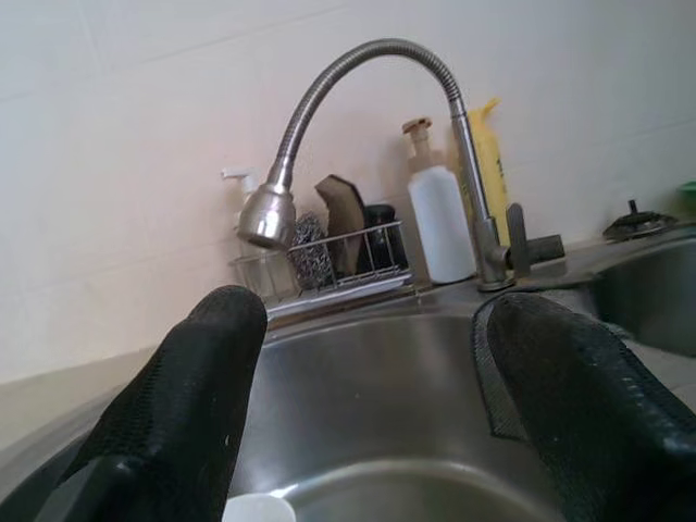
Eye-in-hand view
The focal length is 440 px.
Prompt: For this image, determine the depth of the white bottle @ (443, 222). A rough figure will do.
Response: ~0.50 m

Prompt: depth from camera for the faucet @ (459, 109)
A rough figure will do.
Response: ~0.44 m

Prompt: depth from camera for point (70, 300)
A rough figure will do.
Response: ~0.57 m

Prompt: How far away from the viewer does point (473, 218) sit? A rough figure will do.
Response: ~0.47 m

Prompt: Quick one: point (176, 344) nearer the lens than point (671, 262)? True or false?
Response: true

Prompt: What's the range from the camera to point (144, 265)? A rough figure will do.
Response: ~0.56 m

